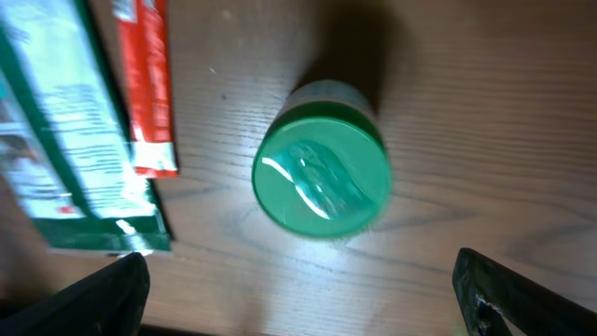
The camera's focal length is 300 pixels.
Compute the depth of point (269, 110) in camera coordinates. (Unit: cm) 21.6
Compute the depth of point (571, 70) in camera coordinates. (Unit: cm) 18.0
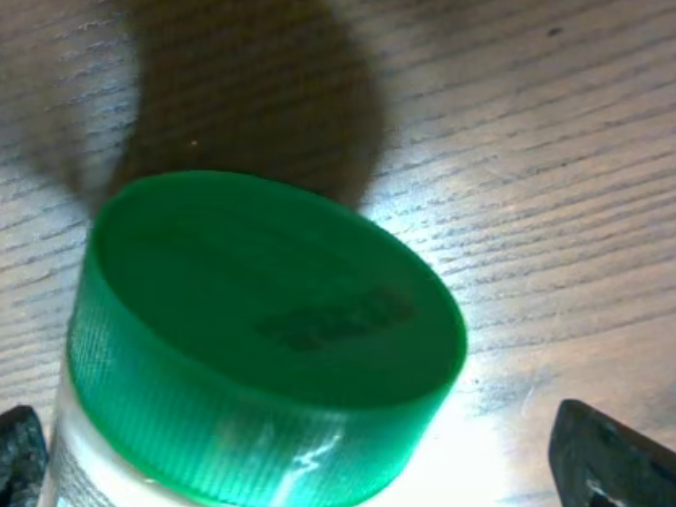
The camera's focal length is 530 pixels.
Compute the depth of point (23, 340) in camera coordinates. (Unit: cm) 13.1
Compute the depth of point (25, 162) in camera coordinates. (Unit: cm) 10.7
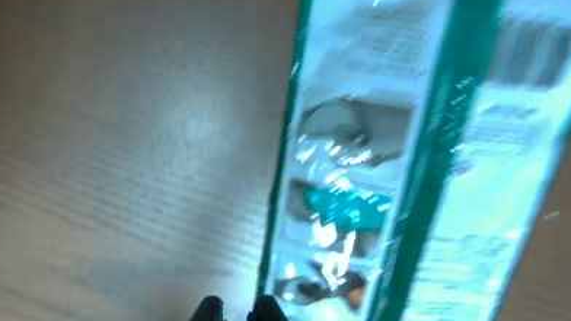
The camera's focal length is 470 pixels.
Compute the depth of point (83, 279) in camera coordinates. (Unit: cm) 30.0
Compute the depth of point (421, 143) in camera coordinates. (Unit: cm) 23.6
